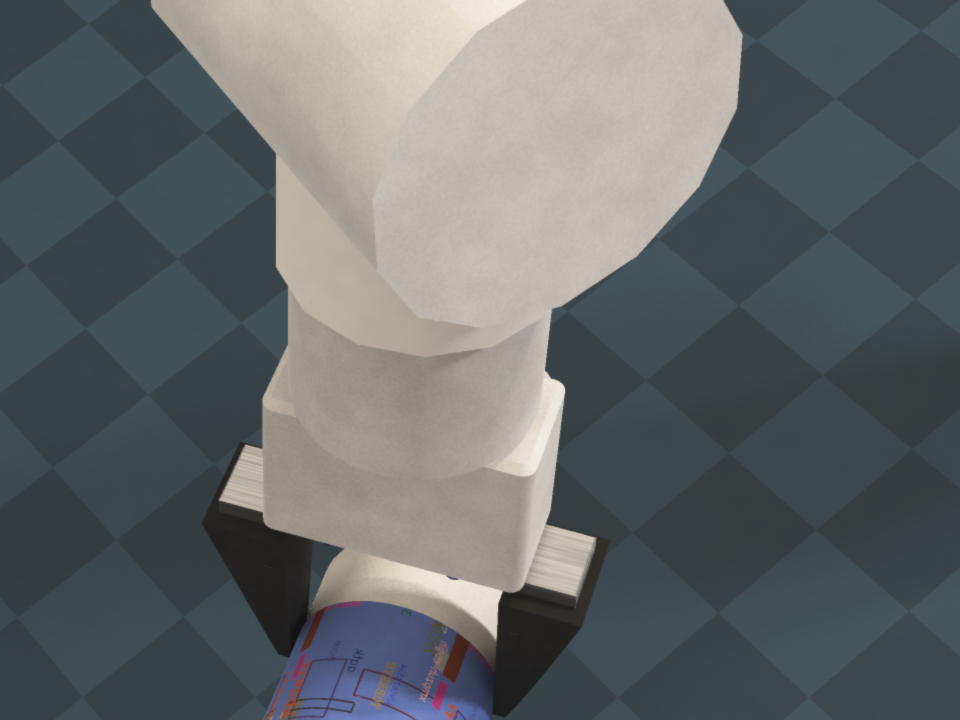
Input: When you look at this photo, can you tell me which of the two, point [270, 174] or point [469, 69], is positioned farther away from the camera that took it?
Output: point [270, 174]
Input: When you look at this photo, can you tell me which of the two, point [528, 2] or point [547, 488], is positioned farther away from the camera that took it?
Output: point [547, 488]
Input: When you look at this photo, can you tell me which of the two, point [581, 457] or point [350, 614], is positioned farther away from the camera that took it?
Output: point [581, 457]
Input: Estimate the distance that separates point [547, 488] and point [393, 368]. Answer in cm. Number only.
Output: 9
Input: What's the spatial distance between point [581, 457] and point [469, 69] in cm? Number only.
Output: 58
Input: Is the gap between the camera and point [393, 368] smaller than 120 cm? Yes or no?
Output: yes
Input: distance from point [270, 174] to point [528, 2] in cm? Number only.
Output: 70
